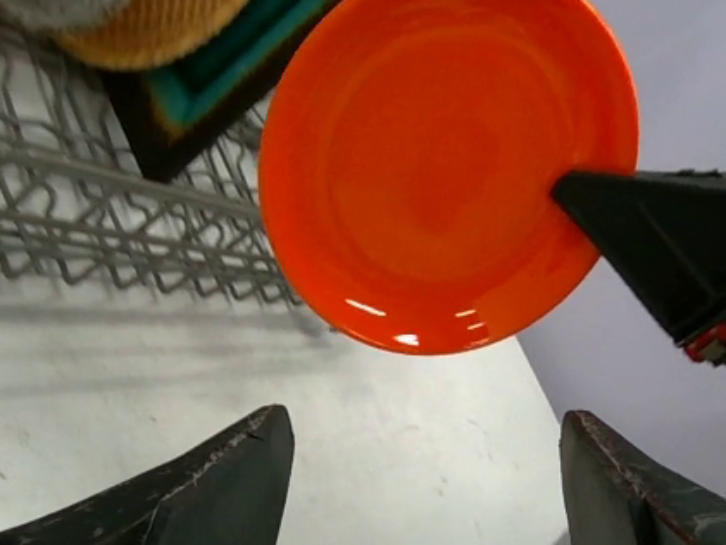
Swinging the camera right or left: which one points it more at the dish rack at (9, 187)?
left
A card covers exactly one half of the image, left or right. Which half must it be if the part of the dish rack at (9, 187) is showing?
right
